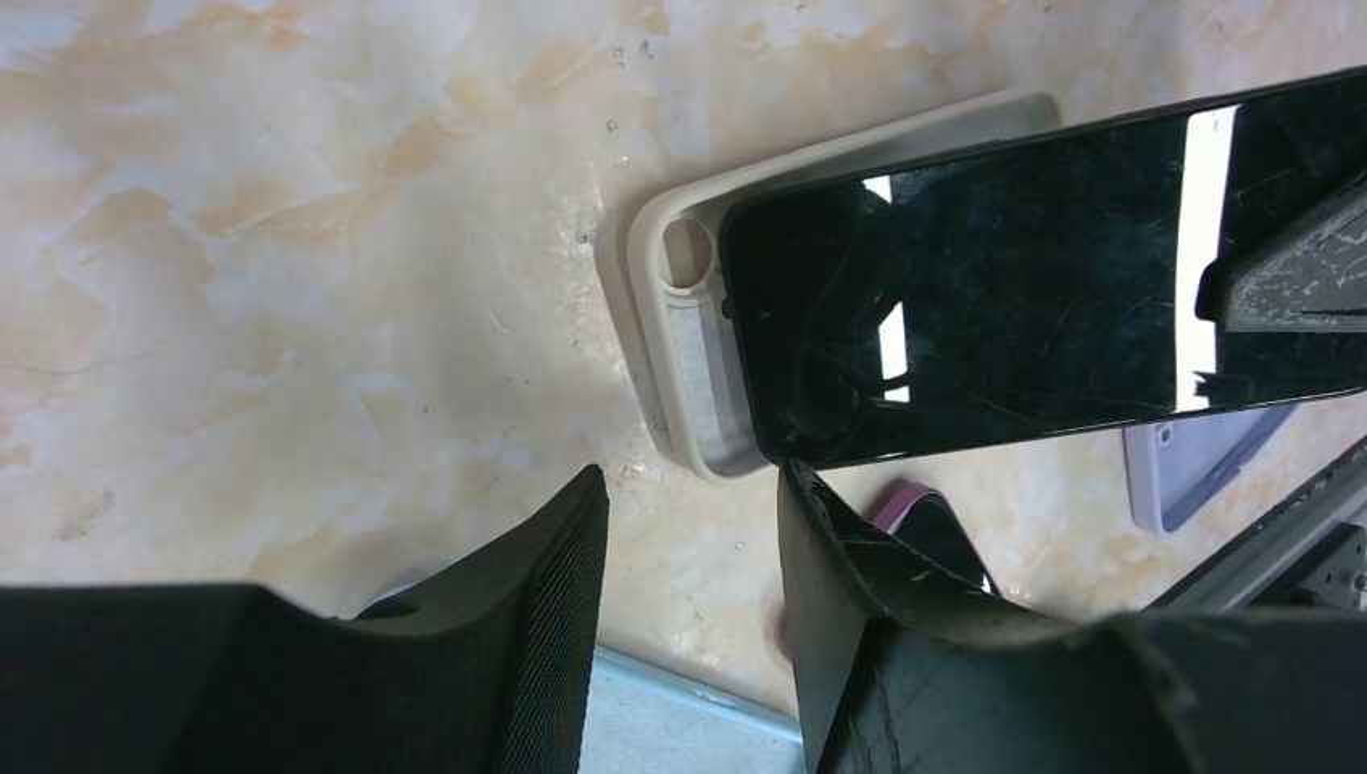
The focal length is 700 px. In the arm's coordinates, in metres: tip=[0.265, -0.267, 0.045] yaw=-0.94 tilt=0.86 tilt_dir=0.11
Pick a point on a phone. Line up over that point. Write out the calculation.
Phone: pixel (976, 289)
Spot straight below the gripper: (634, 448)
Gap right in the image ≈ 0.060 m
Gap up in the image ≈ 0.039 m
Image right, in the arm's axes = (cos(yaw), sin(yaw)) = (cos(-0.94), sin(-0.94)) = (0.590, -0.808)
Image up, in the arm's axes = (-sin(yaw), cos(yaw)) = (0.808, 0.590)
Move = gap right × image right + gap up × image up = 0.060 × (0.590, -0.808) + 0.039 × (0.808, 0.590) = (0.067, -0.025) m
Target = tip + move = (0.265, -0.267) + (0.067, -0.025) = (0.332, -0.292) m
Length of the move = √(0.067² + (-0.025)²) = 0.072 m
Lined up already (within 0.02 m)? 0.072 ≥ 0.02, so no
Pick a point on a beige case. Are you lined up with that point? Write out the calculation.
Beige case: pixel (676, 273)
Spot straight below the gripper: (634, 448)
Gap right in the image ≈ 0.010 m
Gap up in the image ≈ 0.043 m
Image right, in the arm's axes = (cos(yaw), sin(yaw)) = (cos(-0.94), sin(-0.94)) = (0.590, -0.808)
Image up, in the arm's axes = (-sin(yaw), cos(yaw)) = (0.808, 0.590)
Move = gap right × image right + gap up × image up = 0.010 × (0.590, -0.808) + 0.043 × (0.808, 0.590) = (0.041, 0.017) m
Target = tip + move = (0.265, -0.267) + (0.041, 0.017) = (0.306, -0.250) m
Length of the move = √(0.041² + 0.017²) = 0.044 m
Lined up (within 0.02 m)? 0.044 ≥ 0.02, so no
